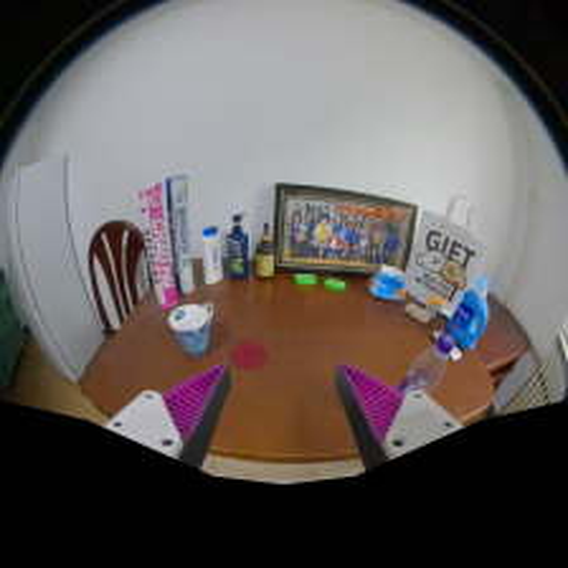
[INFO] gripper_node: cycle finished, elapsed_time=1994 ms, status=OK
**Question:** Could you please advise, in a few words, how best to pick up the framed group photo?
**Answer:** Hold the frame's edges firmly and gently.

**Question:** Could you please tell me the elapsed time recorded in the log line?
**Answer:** 1994 ms

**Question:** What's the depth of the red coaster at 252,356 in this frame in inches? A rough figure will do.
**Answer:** 20 in, roughly.

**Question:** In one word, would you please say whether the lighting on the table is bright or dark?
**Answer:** Bright

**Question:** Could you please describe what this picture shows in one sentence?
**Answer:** A two-jawed gripper reaches toward a brown wooden table holding bottles, a patterned cup, long boxes, a framed group photo and a bag marked GIFT, with a plain pale wall behind.

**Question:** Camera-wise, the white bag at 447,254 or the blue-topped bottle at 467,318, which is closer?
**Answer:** Pretty sure it's the blue-topped bottle.

